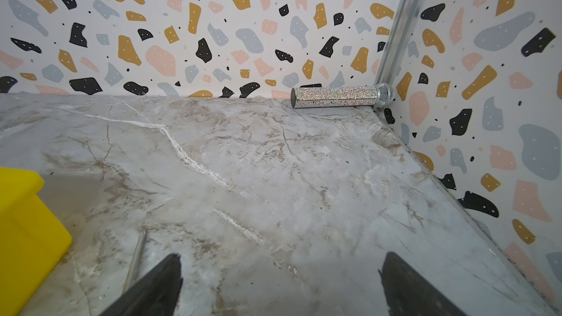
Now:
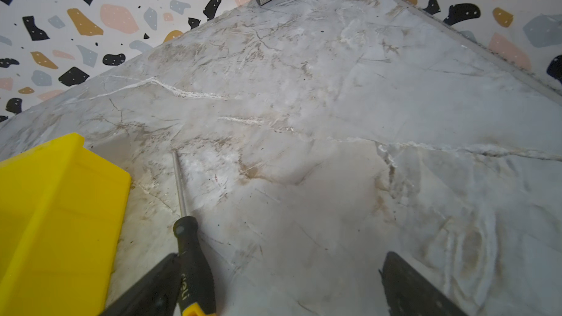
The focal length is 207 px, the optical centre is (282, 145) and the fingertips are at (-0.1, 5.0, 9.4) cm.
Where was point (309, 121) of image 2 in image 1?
[317, 270]
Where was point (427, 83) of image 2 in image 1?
[455, 281]
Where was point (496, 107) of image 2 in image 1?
out of view
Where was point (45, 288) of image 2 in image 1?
out of view
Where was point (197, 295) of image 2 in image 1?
out of view
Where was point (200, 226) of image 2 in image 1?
out of view
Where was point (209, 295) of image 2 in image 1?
out of view
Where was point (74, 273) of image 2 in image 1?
out of view
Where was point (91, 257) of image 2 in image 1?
out of view
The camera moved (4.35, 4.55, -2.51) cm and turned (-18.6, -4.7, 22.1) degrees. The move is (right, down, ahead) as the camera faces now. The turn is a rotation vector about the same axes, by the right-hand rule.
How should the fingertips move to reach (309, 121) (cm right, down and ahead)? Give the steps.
Same point in image 1: (317, 270)
Lens distortion: small, but non-square pixels can throw off triangulation
Depth ≈ 23.1 cm
Right of the camera ≈ 3.1 cm
Down from the camera ≈ -2.5 cm
From the fingertips = (right, down, depth) − fingertips = (3.1, -2.5, 23.1) − (-0.1, 5.0, 9.4) = (3.2, -7.5, 13.7) cm
Would the fingertips close on that exact spot? no
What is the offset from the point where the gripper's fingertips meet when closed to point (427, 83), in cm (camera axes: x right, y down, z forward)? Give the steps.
Same point in image 1: (455, 281)
Lens distortion: small
Corrected for the turn = (455, 281) rotated by (18.6, 4.7, -22.1) degrees = (493, 135)
Disparity in x = 493 − 427 = 66 px
Pixels from centre = 493 − 282 = 211 px
Depth = (focal length × move right − pixels from centre × move ahead) / disparity = (207 × 4.35 − 211 × (-2.51)) / 66 = (900.45 − (-529.61)) / 66 = 1430.06 / 66 = 21.7 cm
Right of the camera ≈ 15.3 cm
Down from the camera ≈ -6.2 cm
From the fingertips = (right, down, depth) − fingertips = (15.3, -6.2, 21.7) − (-0.1, 5.0, 9.4) = (15.4, -11.2, 12.3) cm
Would the fingertips close on that exact spot? no
